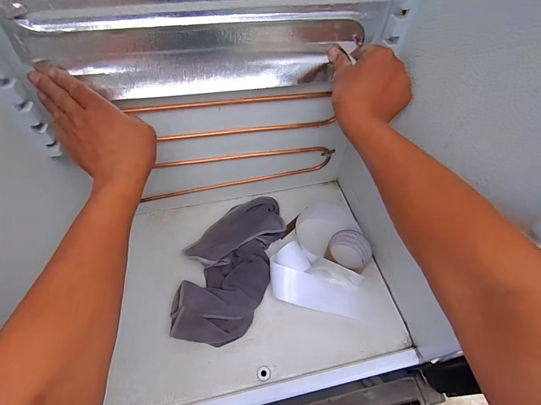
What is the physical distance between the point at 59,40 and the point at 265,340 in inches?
20.78

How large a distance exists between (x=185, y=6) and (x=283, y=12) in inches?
4.97

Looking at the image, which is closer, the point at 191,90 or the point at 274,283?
the point at 191,90

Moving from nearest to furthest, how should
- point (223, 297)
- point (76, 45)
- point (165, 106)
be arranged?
point (76, 45) < point (165, 106) < point (223, 297)

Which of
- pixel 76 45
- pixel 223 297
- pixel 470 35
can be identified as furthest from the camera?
pixel 223 297

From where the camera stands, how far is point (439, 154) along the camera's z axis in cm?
38.5

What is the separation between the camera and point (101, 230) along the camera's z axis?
11.42 inches

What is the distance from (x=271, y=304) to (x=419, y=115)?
0.391 metres

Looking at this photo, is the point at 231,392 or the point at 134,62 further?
the point at 231,392

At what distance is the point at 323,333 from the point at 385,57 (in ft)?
1.435

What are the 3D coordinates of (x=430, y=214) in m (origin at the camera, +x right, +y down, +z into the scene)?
(0.141, 0.011, 0.270)

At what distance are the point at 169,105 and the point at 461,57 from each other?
385 mm

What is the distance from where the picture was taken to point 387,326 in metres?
0.542

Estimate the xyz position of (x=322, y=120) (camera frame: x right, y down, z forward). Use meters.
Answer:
(0.094, -0.148, 0.549)

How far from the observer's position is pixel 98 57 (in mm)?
392

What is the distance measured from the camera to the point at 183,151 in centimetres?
55.1

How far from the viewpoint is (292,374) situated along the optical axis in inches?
19.19

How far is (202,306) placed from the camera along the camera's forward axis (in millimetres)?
513

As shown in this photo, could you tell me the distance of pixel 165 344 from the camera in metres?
0.494

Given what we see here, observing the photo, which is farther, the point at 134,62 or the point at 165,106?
the point at 165,106

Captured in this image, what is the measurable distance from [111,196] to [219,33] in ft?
0.835

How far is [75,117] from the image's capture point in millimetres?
374

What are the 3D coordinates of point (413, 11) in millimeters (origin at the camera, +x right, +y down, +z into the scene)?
(179, -240, 386)
